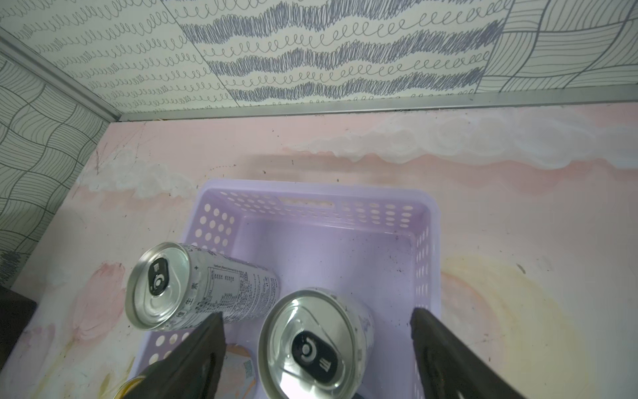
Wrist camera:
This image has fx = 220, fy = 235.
Is the lavender perforated plastic basket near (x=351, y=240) to the gripper's left or to its right? Format: JSON -> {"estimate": "right"}
what's the forward distance to the slim can near (x=187, y=283) from the fingertips along the approach axis
(in cm) No need to be exact. Format: JSON -> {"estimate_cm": 4}
What forward advance puts the fingertips level with the lavender perforated plastic basket, in cm? No need to be exact. Format: JSON -> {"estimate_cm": 16}
Is the slim can near (x=187, y=283) positioned to the left or right of the gripper in this frame? Format: JSON -> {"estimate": "left"}
